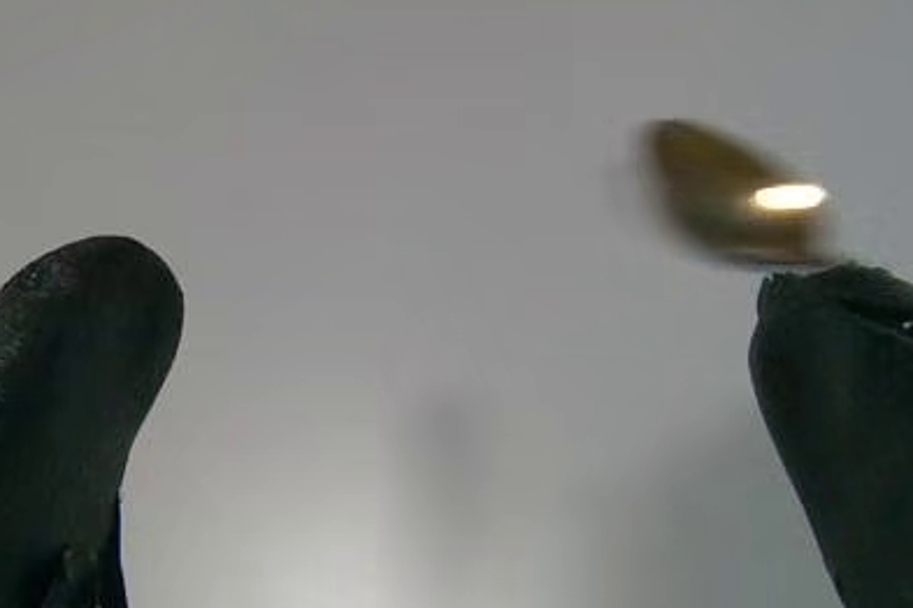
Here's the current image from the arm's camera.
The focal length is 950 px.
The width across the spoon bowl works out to 29 millimetres.
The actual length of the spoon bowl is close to 59 millimetres.
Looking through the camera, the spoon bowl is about 239 millimetres away.
